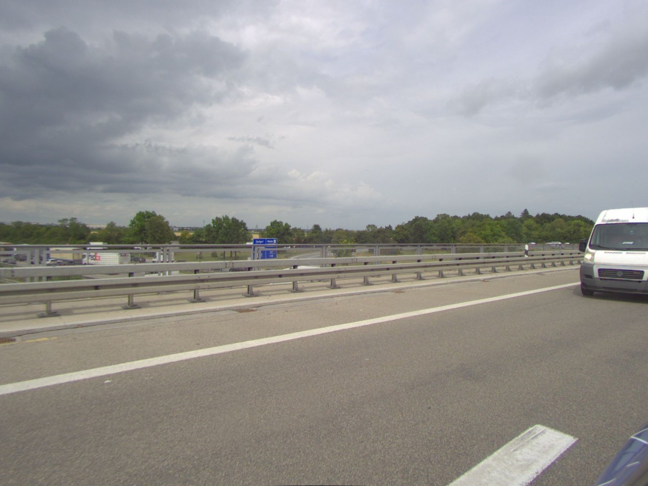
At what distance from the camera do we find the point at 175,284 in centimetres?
808

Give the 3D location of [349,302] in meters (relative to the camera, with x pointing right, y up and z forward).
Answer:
(0.59, -1.33, 9.33)

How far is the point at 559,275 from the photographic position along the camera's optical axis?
1665 cm

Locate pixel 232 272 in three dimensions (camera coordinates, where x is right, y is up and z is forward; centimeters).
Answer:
(-235, -73, 1034)

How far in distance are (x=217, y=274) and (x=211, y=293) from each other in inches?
38.9

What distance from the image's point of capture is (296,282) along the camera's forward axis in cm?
1042

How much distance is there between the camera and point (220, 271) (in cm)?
1013

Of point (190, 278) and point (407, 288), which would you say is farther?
point (407, 288)

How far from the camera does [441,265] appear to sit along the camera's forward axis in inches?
559

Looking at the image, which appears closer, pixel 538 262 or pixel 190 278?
pixel 190 278

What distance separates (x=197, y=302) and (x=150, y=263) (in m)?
1.21

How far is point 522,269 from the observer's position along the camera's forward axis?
18.1m

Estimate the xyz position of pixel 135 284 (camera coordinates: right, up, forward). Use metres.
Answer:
(-3.59, -0.76, 7.64)

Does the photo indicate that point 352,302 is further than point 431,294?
No

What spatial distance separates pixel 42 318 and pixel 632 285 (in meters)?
12.7

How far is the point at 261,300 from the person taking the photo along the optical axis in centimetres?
894

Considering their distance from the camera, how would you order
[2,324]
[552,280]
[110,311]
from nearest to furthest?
[2,324]
[110,311]
[552,280]

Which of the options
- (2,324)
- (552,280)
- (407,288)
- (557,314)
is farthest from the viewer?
(552,280)

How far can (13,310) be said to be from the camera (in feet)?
23.4

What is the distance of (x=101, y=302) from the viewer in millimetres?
8062

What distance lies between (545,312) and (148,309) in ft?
25.8

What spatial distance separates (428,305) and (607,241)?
7022 millimetres

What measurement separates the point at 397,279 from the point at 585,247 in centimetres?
542
